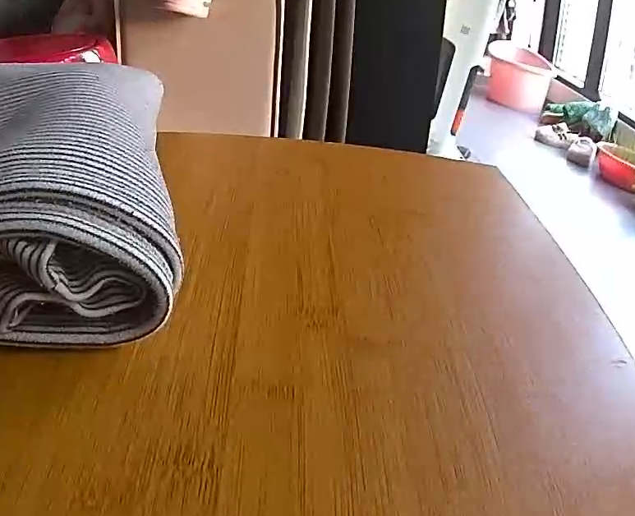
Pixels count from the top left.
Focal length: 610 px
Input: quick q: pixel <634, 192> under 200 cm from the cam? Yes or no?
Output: No.
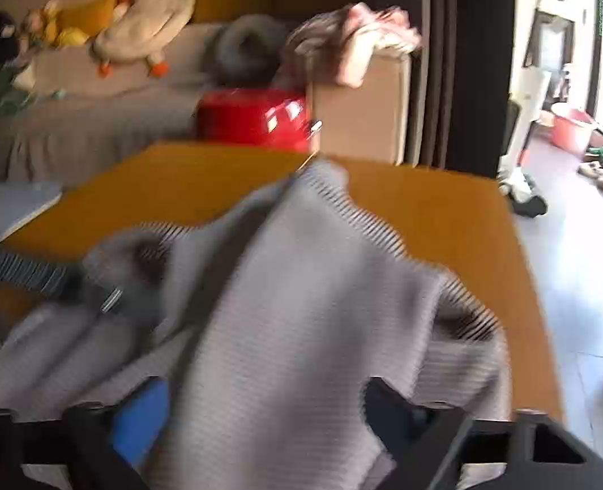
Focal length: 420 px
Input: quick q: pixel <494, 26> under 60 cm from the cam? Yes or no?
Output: No.
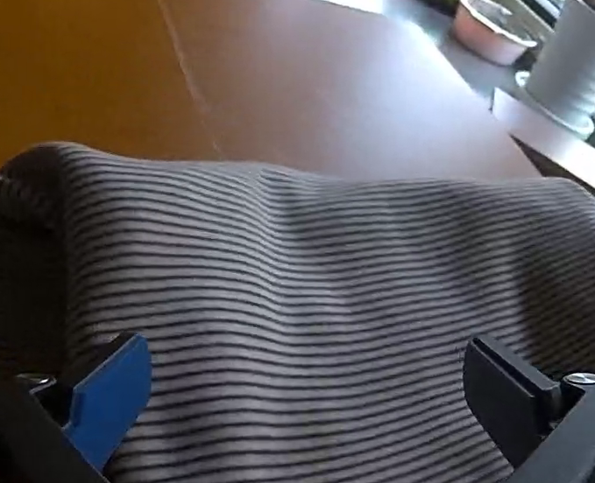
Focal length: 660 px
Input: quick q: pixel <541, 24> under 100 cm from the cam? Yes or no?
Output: No.
